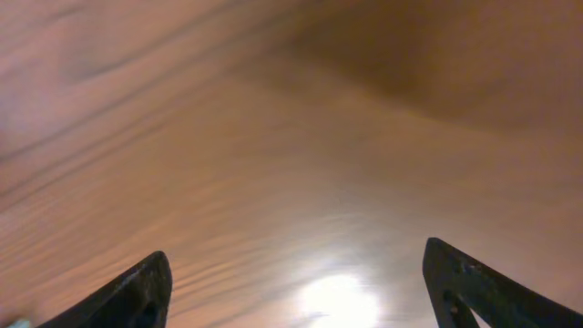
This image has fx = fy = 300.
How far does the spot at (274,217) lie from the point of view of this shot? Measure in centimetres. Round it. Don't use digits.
Nineteen centimetres.
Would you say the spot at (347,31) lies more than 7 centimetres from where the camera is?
Yes.
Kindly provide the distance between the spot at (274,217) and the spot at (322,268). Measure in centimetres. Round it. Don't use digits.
Four centimetres.
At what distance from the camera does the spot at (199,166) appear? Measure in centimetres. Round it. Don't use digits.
Twenty centimetres.
